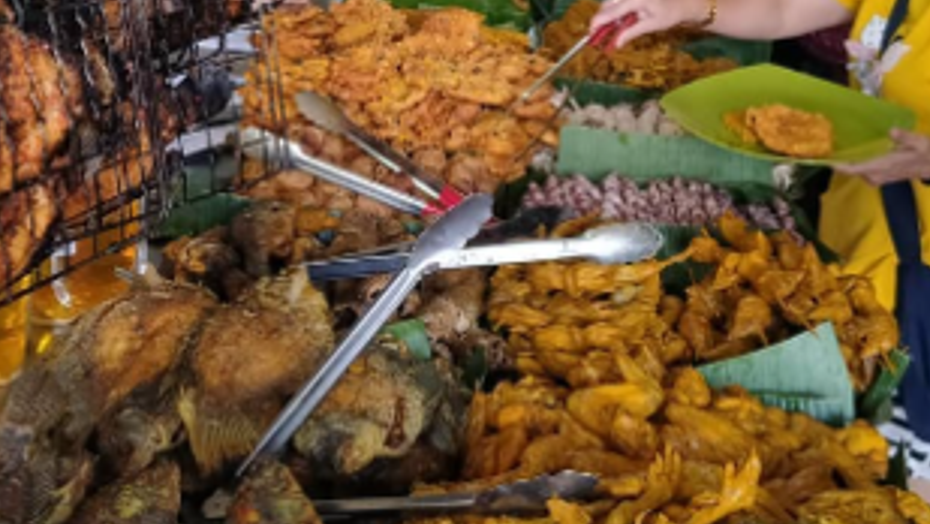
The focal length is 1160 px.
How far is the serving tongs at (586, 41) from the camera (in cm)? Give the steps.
Edges: (518, 97), (636, 15)
Actual size ≈ 33.5 cm
Apparent size = sqrt((636 - 518)^2 + (97 - 15)^2) = 144 px
Depth = focal length * actual size / apparent size = 1160 * 33.5 / 144 = 269.9 cm
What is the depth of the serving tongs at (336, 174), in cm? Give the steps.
Edges: (236, 135), (443, 211)
Actual size ≈ 37.4 cm
Apparent size = sqrt((443 - 236)^2 + (211 - 135)^2) = 221 px
Depth = focal length * actual size / apparent size = 1160 * 37.4 / 221 = 196.3 cm
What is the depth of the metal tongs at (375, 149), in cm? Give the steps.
Edges: (297, 93), (454, 205)
Actual size ≈ 36.8 cm
Apparent size = sqrt((454 - 297)^2 + (205 - 93)^2) = 193 px
Depth = focal length * actual size / apparent size = 1160 * 36.8 / 193 = 221.2 cm
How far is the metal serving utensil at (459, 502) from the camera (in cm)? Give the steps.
Edges: (324, 516), (602, 482)
Actual size ≈ 29.1 cm
Apparent size = sqrt((602 - 324)^2 + (516 - 482)^2) = 280 px
Depth = focal length * actual size / apparent size = 1160 * 29.1 / 280 = 120.6 cm
